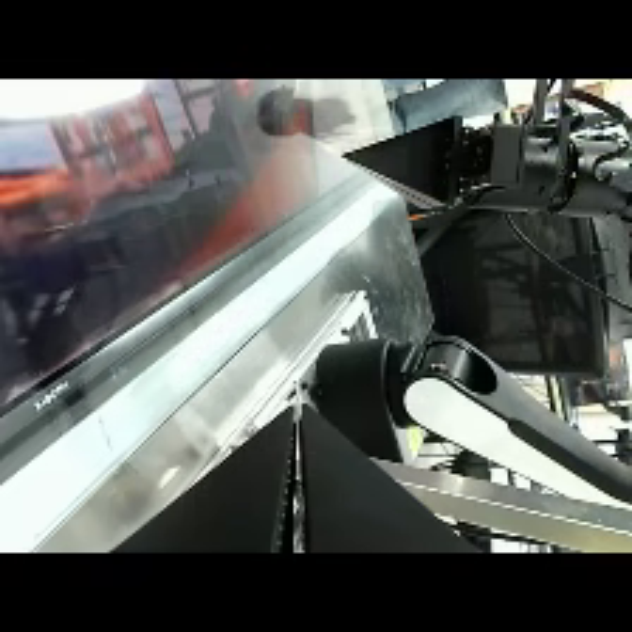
What depth would a depth sensor at the camera report for the spot at (35,173)? -> Close to 410 mm.
Which of these two is further from the camera: the spot at (69,427), the spot at (97,136)? -> The spot at (97,136) is farther.
distance from camera to the spot at (21,410)? -> The camera is 373 mm from the spot at (21,410).
I need to know which of the spot at (545,325) and the spot at (325,241) is farther from the camera. -> The spot at (545,325) is further.
